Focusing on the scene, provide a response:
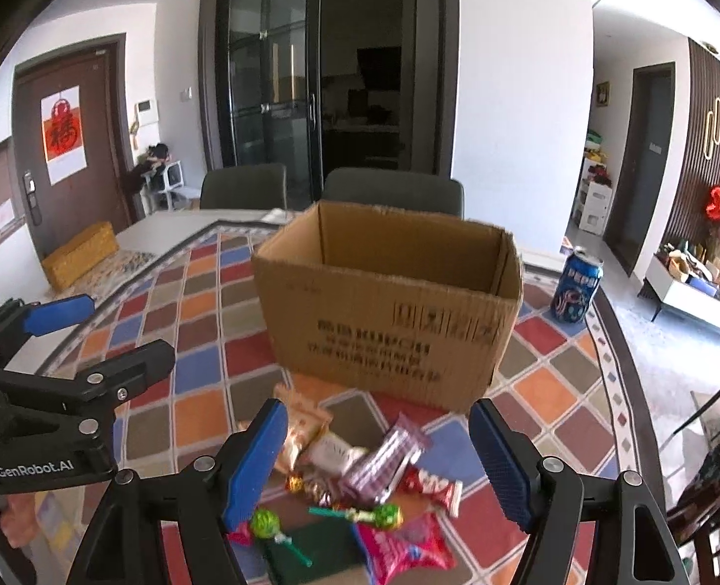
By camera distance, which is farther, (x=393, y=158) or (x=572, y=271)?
(x=393, y=158)

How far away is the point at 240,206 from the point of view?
94.8 cm

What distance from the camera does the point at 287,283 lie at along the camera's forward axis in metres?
0.26

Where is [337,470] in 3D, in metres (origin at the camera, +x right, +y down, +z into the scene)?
(-0.021, 0.144, 0.219)

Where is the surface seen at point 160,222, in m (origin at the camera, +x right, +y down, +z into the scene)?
(-0.691, -0.255, 0.876)

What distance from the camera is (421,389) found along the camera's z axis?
278 mm

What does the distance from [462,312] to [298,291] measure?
13.5 cm

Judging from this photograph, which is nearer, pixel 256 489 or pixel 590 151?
pixel 256 489

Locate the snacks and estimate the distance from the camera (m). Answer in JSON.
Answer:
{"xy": [374, 483], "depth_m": 0.214}

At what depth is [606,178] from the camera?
2.38 m

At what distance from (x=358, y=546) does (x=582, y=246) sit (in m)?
3.17

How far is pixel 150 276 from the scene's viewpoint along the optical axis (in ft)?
1.84

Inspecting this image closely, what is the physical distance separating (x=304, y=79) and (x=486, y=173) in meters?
1.09

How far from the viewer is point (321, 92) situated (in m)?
1.38

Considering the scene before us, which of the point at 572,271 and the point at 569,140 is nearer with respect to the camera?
the point at 572,271

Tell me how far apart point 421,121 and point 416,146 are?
144 millimetres

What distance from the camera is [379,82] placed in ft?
9.51

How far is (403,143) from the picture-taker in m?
1.53

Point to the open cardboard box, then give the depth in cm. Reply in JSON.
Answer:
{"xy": [389, 315], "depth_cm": 23.7}

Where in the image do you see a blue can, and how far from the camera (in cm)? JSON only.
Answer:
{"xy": [575, 288], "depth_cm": 35.9}
